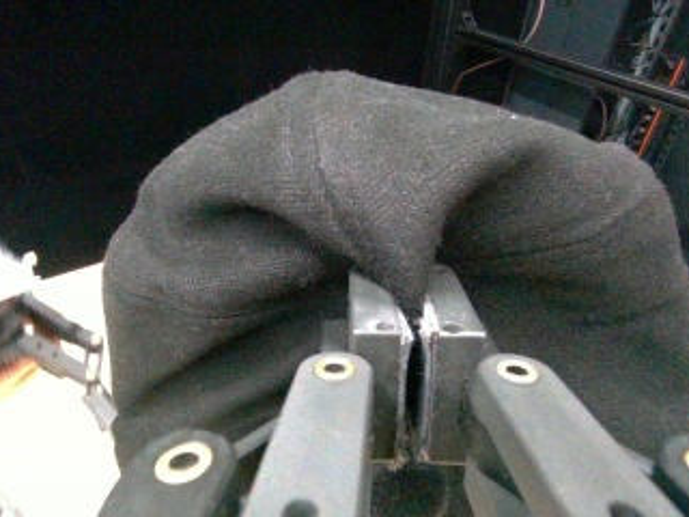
Work out how far point [9, 192] is from the camera's viewpoint. Tell me briefly. 0.956 m, roughly.
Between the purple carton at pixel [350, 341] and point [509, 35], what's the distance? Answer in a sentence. I can't see the purple carton here.
Give a pixel on the hat, and its distance along the optical axis in metres. [377, 182], 0.086 m
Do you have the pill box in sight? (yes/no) No
What's the z-distance of point [565, 358] from the camera? Tell me briefly. Approximately 0.110 m.
